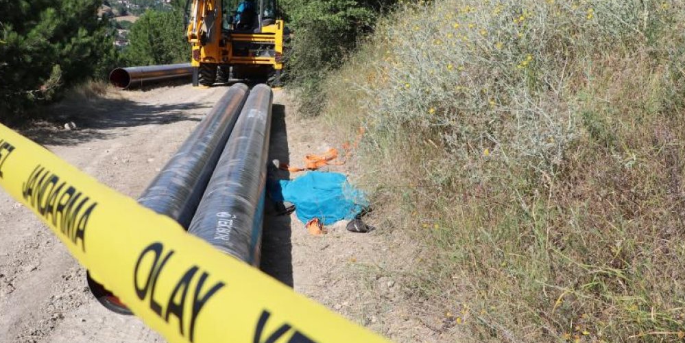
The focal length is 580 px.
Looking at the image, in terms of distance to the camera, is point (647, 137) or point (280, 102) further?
point (280, 102)

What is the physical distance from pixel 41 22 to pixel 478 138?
28.4 ft

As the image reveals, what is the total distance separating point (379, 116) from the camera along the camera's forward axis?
6.09 metres

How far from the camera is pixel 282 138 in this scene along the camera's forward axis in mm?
9716

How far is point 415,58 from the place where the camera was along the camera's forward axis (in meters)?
5.76

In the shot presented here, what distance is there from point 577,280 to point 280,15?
1640 centimetres

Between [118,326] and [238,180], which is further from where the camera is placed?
[238,180]

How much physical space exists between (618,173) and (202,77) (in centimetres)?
1403

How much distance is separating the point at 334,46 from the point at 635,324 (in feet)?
29.5

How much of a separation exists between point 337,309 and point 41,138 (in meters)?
7.37

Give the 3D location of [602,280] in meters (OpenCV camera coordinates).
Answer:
(1.31, 0.55, 2.90)

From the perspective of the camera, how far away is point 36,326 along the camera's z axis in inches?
148

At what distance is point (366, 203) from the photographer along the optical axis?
5.53 meters

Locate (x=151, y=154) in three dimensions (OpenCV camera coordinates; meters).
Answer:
(-2.77, -0.24, 8.37)

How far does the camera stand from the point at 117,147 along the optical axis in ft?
29.3

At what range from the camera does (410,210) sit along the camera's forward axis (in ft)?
15.7

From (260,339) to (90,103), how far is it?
44.0ft

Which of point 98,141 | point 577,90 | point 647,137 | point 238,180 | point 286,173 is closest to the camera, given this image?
point 647,137

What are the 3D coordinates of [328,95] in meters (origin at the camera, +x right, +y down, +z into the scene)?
(-0.25, -1.33, 10.02)

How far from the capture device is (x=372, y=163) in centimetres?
605

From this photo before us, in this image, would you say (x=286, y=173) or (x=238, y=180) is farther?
(x=286, y=173)

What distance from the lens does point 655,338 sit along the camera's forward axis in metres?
2.53

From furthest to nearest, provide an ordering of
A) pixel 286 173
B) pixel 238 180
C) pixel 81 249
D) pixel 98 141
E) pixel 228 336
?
pixel 98 141
pixel 286 173
pixel 238 180
pixel 81 249
pixel 228 336
